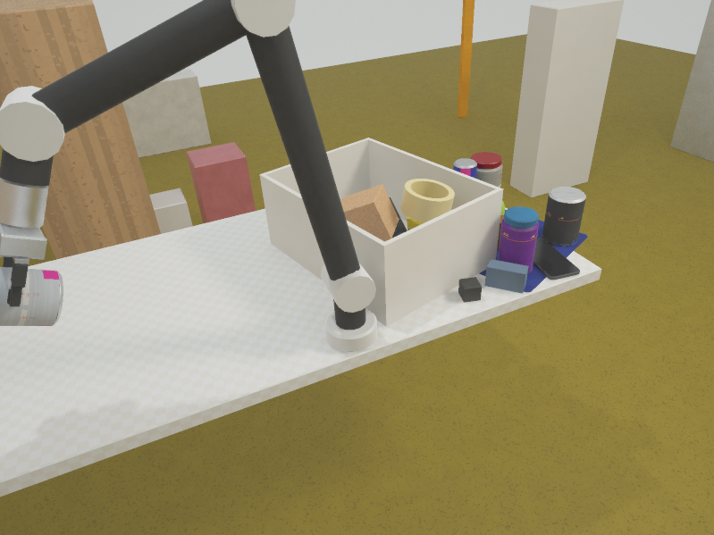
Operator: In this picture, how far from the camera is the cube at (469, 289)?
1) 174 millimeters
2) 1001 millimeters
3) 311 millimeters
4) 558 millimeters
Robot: 2
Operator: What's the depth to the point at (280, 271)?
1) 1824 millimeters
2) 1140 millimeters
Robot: 2
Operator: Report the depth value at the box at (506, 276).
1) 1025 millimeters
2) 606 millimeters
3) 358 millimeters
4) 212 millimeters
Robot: 1
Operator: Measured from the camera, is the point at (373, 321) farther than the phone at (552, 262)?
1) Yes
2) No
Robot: 2
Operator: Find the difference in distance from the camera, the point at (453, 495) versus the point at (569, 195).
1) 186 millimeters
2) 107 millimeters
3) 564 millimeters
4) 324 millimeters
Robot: 4
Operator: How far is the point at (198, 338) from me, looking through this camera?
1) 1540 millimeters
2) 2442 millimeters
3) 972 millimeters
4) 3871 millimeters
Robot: 3
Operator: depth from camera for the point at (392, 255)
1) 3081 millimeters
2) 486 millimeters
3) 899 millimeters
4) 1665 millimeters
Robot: 3
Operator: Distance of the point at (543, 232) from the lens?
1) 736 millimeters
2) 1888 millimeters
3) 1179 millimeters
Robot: 3
